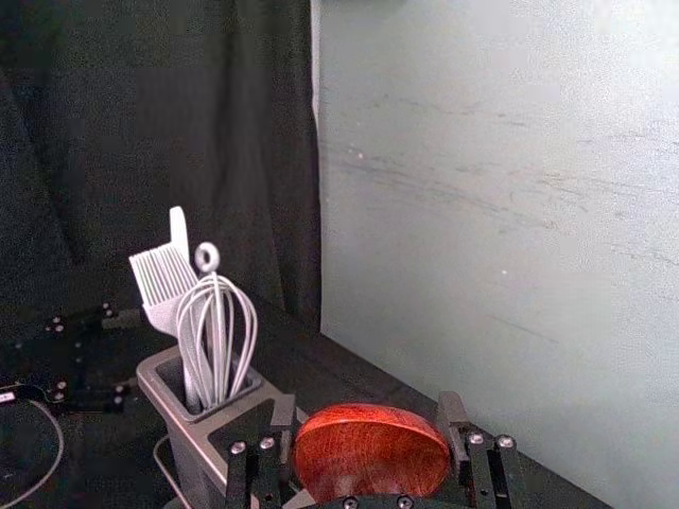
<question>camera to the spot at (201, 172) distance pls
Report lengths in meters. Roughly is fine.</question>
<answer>0.82 m</answer>
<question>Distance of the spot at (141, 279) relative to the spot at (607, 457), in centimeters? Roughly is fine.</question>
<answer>76 cm</answer>
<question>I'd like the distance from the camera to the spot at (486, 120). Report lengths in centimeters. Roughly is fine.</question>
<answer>63 cm</answer>
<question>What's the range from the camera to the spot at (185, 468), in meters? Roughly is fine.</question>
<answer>0.29 m</answer>
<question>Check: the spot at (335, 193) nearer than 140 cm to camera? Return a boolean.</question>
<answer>True</answer>
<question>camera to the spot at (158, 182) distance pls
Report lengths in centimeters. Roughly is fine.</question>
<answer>78 cm</answer>
